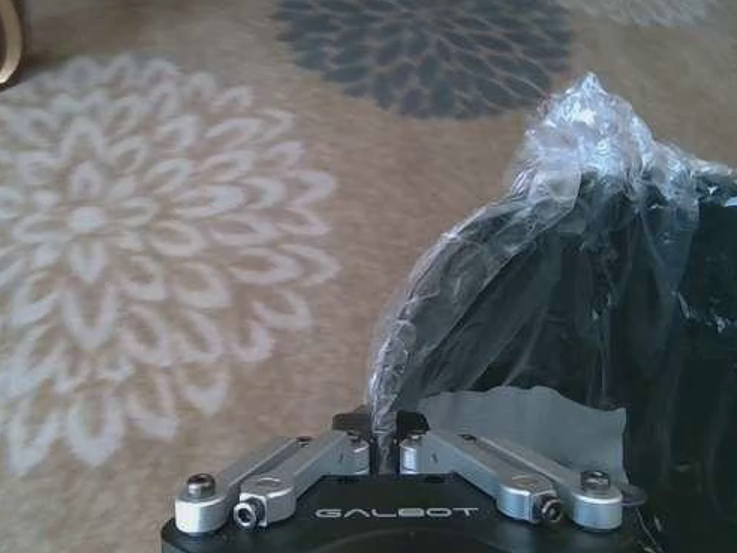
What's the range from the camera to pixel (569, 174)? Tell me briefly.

About 21.5cm from the camera.

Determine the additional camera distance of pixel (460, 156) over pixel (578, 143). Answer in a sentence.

It's 39.6cm deeper.

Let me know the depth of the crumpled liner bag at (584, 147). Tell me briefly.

Depth: 22.1cm.

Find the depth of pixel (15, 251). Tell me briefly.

49.5cm, roughly.

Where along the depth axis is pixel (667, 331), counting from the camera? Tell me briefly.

Somewhere near 23.1cm.

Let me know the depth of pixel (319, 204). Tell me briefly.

Close to 56.1cm.

